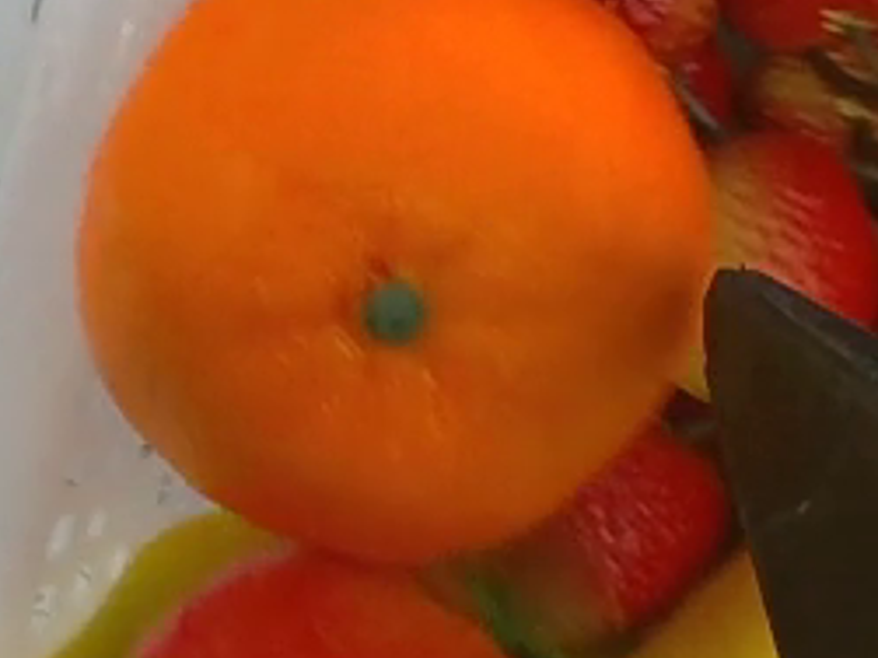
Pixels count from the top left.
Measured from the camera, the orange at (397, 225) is 13.7 cm away.
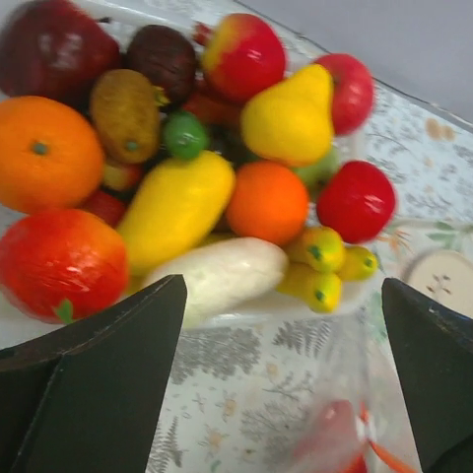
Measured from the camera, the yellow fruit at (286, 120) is 29.7 cm away.
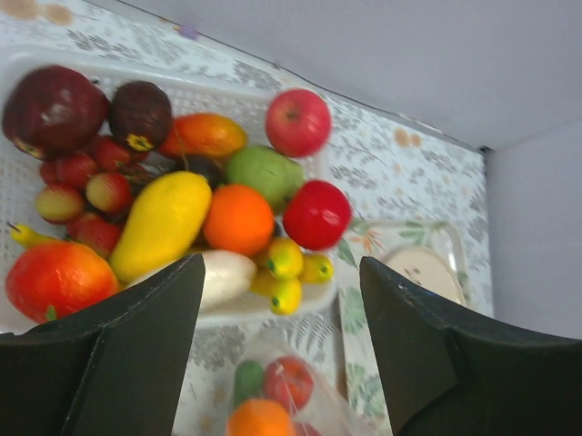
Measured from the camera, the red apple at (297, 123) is 39.0 cm away.
